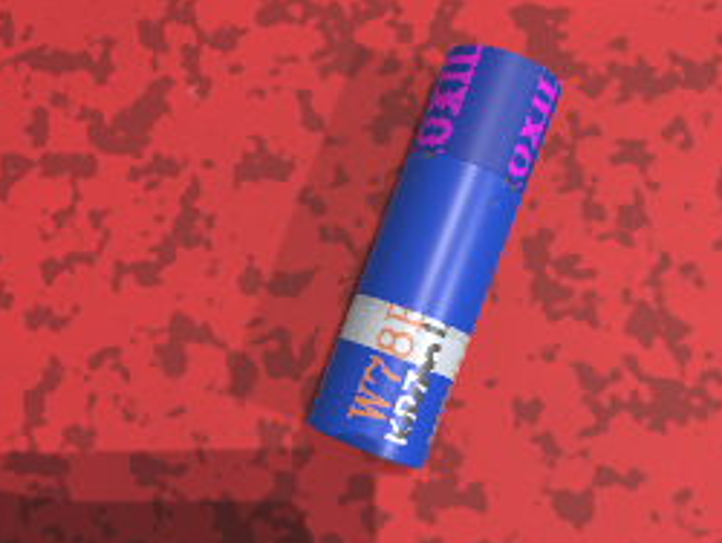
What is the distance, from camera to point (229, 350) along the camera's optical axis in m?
0.175

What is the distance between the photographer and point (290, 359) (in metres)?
0.174

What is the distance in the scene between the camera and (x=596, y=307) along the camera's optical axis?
170mm

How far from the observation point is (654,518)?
16.4 centimetres

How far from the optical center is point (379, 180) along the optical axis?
0.177 metres

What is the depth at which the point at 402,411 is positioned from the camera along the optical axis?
0.151 metres

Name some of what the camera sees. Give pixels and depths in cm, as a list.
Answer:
- battery (437, 255): 15.3 cm

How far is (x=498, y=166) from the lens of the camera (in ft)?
0.510

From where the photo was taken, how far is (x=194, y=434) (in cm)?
17.3

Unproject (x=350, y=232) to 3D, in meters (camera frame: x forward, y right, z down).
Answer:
(0.176, -0.002, -0.007)

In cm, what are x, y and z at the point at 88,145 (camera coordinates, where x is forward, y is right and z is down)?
(18.4, -5.4, -2.5)
